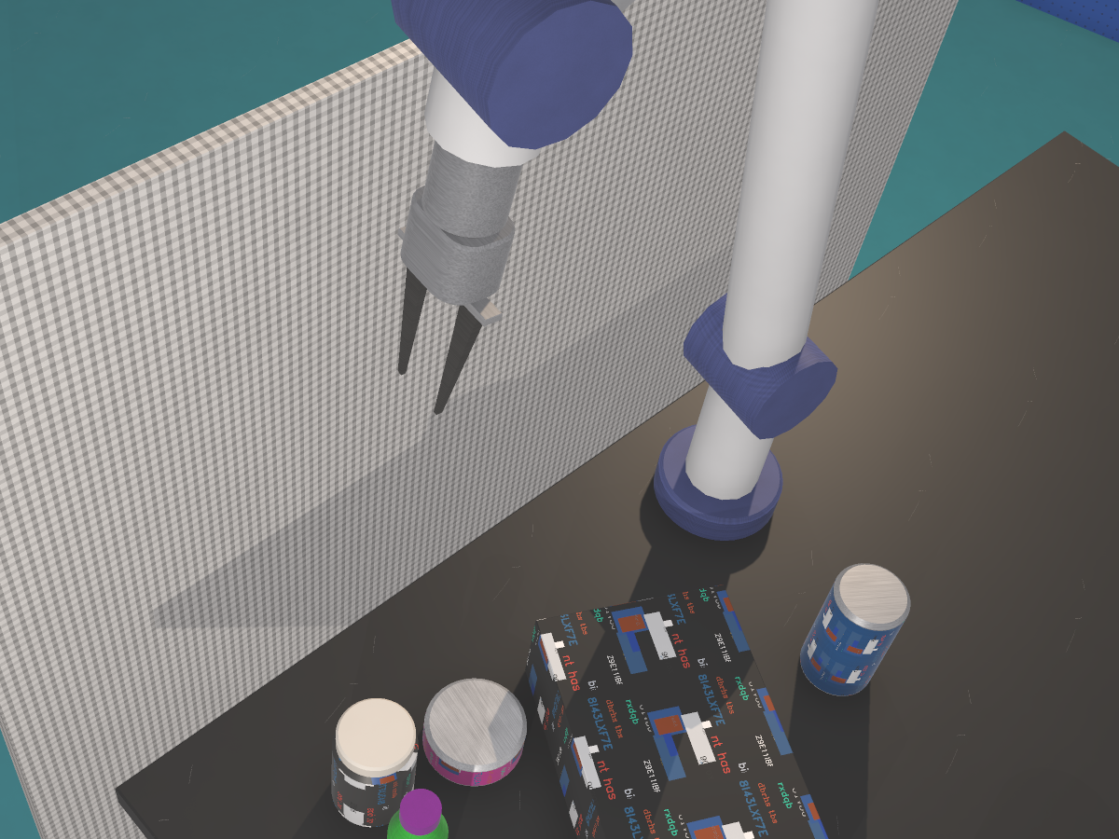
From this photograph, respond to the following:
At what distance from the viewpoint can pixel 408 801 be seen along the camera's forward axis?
1.058 meters

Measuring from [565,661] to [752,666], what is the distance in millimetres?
157

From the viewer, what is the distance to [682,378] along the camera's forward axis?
2.070 m

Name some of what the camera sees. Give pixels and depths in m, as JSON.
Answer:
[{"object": "jar", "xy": [373, 761], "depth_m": 1.107}]

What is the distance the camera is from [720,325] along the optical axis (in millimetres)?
1264

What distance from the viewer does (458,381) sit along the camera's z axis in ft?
5.264

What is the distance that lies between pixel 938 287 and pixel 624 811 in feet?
2.594

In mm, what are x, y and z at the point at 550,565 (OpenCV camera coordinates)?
(-8, 135, 1362)

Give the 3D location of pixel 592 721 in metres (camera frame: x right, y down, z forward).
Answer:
(0.026, 0.240, 1.172)

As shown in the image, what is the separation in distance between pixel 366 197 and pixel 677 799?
1.849 feet

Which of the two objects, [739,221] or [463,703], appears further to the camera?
[463,703]

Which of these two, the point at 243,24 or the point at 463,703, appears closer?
the point at 463,703

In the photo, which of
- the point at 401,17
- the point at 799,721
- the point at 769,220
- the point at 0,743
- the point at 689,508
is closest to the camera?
the point at 401,17

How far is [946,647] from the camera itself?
53.50 inches

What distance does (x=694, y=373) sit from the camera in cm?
209.2

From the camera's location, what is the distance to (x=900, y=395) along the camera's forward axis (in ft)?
5.081

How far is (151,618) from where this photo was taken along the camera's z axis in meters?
1.467

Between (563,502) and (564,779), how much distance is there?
11.58 inches
